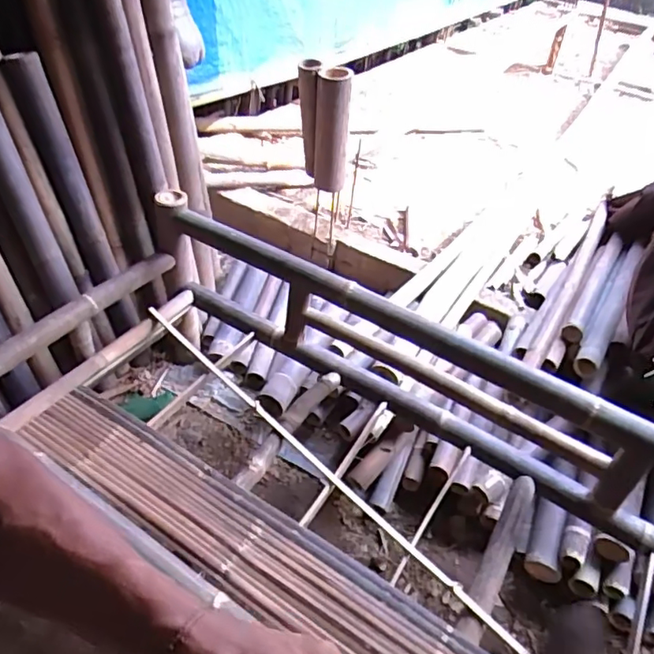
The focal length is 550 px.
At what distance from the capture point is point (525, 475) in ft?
4.095

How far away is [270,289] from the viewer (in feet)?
6.791

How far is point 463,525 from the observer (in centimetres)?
147.1

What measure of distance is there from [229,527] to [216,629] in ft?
2.660

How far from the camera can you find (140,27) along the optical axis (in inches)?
51.98

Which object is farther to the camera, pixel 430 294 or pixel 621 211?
pixel 621 211

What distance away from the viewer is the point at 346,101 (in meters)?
1.615

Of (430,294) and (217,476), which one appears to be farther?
(430,294)

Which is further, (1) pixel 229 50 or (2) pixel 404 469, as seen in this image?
(1) pixel 229 50

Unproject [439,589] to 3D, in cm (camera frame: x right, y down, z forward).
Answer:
(27.0, 62.8, 137.0)

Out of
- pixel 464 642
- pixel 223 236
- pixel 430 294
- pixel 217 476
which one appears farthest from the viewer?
pixel 430 294

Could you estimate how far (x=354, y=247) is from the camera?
2081 mm

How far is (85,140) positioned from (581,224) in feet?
6.207

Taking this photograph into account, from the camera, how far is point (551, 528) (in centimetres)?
138.5

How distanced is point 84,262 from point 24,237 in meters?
0.163

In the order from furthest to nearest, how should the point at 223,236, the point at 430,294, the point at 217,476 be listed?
the point at 430,294, the point at 223,236, the point at 217,476

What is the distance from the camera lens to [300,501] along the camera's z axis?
1530 mm

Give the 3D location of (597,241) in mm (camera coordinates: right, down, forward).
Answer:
(1072, -340, 2167)

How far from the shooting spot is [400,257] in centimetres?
203.2

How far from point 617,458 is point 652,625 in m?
0.453

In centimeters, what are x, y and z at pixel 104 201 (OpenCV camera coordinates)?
(-61.4, -34.9, 152.3)

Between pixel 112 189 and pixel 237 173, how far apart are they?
916 millimetres

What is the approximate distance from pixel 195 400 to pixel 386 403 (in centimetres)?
65.4
